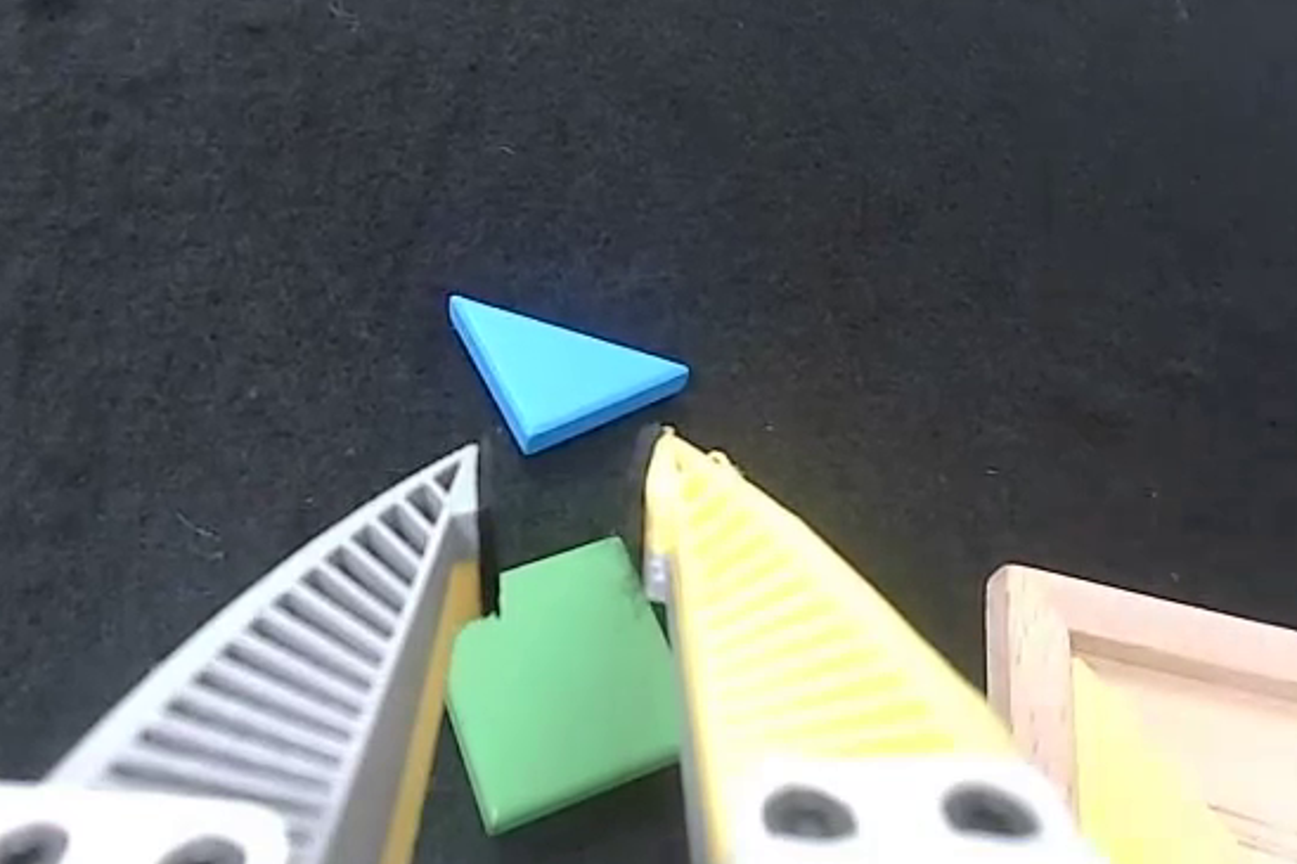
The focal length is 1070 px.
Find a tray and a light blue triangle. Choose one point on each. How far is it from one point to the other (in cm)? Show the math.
Tray: pixel (1037, 628), depth ~ 15.3 cm
Light blue triangle: pixel (566, 372), depth ~ 17.2 cm
Gap in the image plane ~ 7.5 cm
Depth gap = 17.2 - 15.3 = 1.9 cm
Total distance = sqrt(gap in the image plane**2 + depth gap**2) = sqrt(7.5**2 + 1.9**2) = 7.7 cm
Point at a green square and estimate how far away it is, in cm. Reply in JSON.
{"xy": [566, 690], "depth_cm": 14.3}
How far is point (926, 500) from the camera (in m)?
0.174
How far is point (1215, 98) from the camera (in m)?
0.236
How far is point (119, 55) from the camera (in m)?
0.213
